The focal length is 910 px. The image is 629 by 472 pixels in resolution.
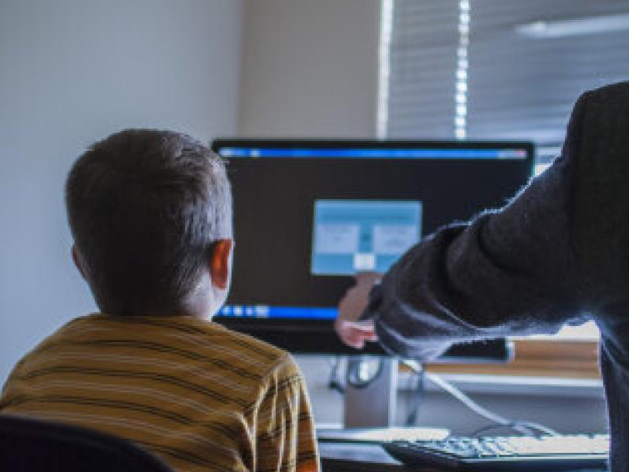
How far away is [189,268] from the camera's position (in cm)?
106

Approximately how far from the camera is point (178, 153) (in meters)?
1.07

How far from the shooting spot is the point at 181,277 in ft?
3.44

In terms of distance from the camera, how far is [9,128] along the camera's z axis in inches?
62.0

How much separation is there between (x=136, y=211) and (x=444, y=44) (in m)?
1.39

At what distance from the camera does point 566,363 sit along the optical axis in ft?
6.34

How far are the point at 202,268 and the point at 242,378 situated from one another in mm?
177

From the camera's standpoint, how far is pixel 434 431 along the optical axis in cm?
149

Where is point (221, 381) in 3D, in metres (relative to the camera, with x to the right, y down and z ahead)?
(-0.10, 0.15, 0.94)

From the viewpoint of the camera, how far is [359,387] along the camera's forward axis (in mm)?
1621

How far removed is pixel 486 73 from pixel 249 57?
603 mm

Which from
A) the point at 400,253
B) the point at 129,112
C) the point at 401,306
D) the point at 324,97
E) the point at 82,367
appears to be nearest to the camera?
the point at 82,367

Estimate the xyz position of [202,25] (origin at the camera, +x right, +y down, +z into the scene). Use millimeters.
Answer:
(-260, -492, 2150)

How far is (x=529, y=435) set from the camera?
1.51 meters

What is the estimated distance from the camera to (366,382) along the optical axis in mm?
1618

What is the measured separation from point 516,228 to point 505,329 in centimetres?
16

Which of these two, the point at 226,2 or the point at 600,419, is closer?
the point at 600,419

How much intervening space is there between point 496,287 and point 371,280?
542 millimetres

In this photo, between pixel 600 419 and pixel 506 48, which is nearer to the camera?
pixel 600 419

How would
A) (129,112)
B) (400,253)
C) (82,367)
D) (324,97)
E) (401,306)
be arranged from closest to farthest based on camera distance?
(82,367), (401,306), (400,253), (129,112), (324,97)

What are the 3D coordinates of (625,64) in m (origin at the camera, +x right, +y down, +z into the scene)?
(0.70, -0.39, 2.03)

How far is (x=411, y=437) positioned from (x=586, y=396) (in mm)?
543

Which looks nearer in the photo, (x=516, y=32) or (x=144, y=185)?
(x=144, y=185)
